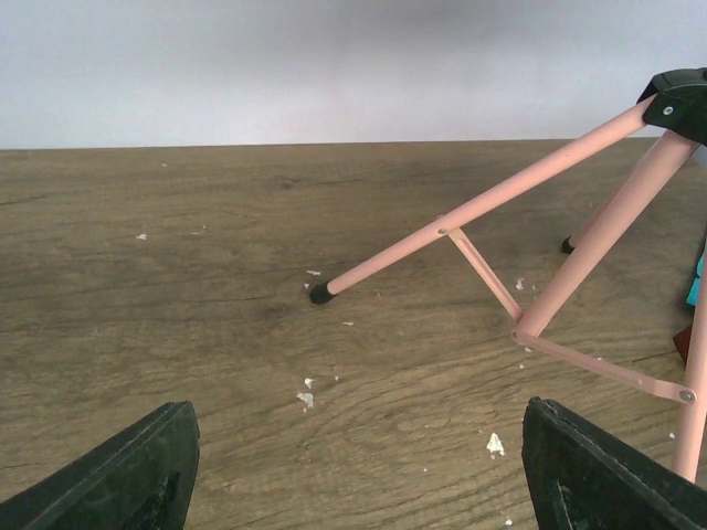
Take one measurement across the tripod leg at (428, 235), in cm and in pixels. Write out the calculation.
Actual span ≈ 30.0 cm
Endpoints: (312, 301), (642, 114)
Span in the image = √((642 − 312)² + (301 − 114)²) = 379 px
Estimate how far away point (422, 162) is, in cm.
62.3
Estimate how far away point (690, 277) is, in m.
0.549
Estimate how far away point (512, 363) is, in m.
0.420
